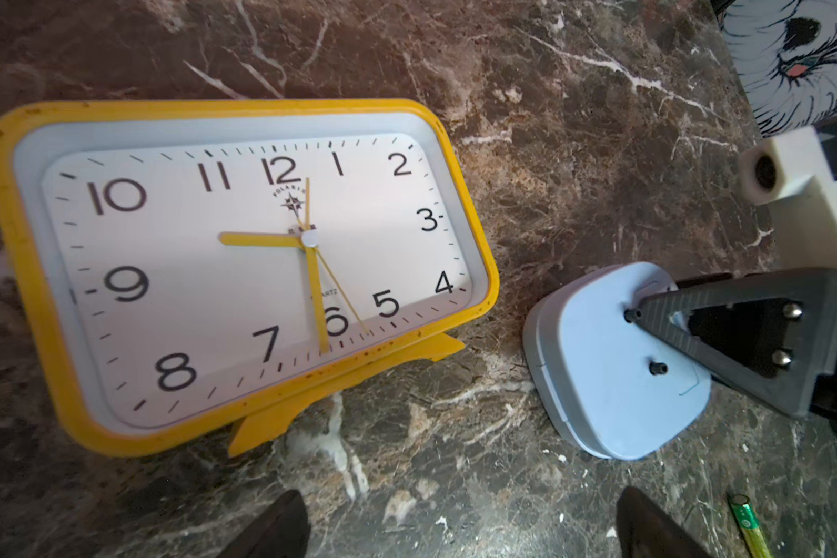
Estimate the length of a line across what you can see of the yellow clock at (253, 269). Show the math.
Physical span ≈ 10.1 cm
Endpoints: (202, 101), (298, 413)
Span in the image = sqrt((298 - 202)^2 + (413 - 101)^2) = 326 px
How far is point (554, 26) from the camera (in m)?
0.304
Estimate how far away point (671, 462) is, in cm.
25.4
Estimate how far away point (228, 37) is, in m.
0.169
